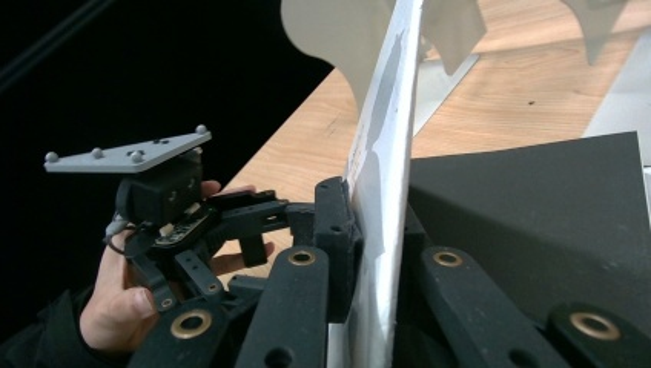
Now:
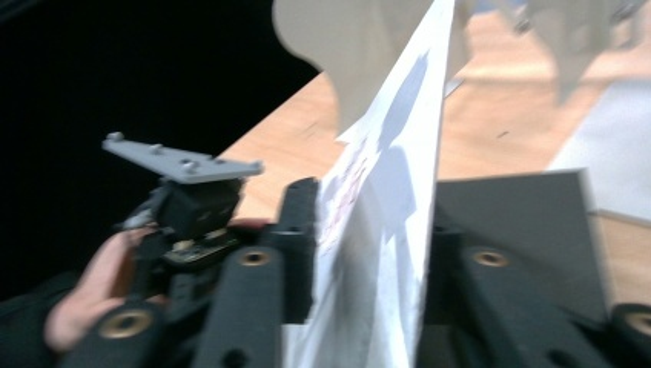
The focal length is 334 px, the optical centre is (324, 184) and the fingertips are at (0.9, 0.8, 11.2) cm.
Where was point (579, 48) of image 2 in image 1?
[603, 1]
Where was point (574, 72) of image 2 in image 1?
[601, 28]
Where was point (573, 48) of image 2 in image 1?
[595, 3]
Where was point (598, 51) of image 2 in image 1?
[624, 1]
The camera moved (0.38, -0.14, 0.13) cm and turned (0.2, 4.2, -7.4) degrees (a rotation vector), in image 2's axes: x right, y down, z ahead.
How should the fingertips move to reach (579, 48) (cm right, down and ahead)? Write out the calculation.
In image 1: (603, 1)
Lens distortion: small
With the camera's turn undone = (603, 1) rotated by (-0.2, -4.2, 7.4) degrees = (583, 47)
Shift in x = 583 - 579 = 4 px, too small to triangulate
Depth: about 23.7 cm
Right of the camera: about 18.3 cm
Down from the camera: about -9.8 cm
From the fingertips = (right, down, depth) - fingertips = (18.3, -9.8, 23.7) - (0.9, 0.8, 11.2) = (17.4, -10.6, 12.5) cm
Between the fingers? no
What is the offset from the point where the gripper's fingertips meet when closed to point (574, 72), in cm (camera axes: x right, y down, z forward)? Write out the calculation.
In image 1: (601, 28)
Lens distortion: small
With the camera's turn undone = (601, 28) rotated by (-0.2, -4.2, 7.4) degrees = (578, 71)
Shift in x = 578 - 574 = 4 px, too small to triangulate
Depth: about 24.0 cm
Right of the camera: about 18.2 cm
Down from the camera: about -8.2 cm
From the fingertips = (right, down, depth) - fingertips = (18.2, -8.2, 24.0) - (0.9, 0.8, 11.2) = (17.3, -9.0, 12.8) cm
Between the fingers? no
